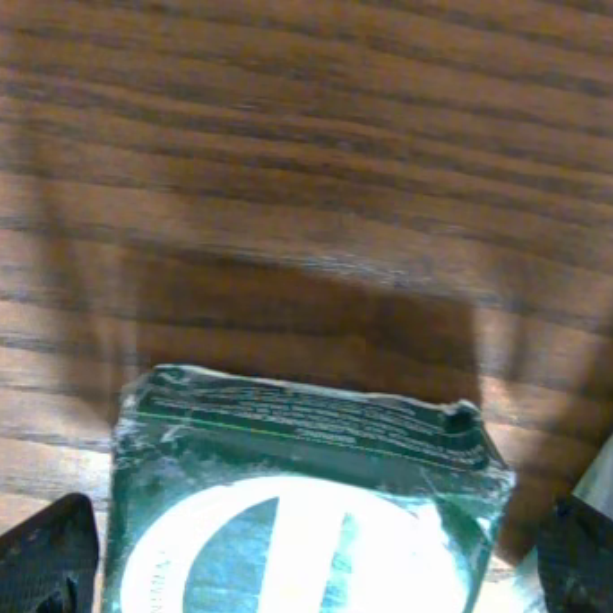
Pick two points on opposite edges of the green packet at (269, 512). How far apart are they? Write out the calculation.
True span ≈ 5.8 cm
Endpoints: (111, 501), (498, 530)
Span in the image = sqrt((498 - 111)^2 + (530 - 501)^2) = 388 px
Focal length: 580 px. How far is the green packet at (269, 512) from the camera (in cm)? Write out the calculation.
Distance from the camera = focal length * true span / span in the image = 580 * 5.8 / 388 = 8.7 cm
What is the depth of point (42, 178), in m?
0.09
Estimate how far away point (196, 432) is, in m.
0.08
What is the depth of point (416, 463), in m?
0.09
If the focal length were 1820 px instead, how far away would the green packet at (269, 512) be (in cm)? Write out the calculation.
Distance from the camera = focal length * true span / span in the image = 1820 * 5.8 / 388 = 27.2 cm
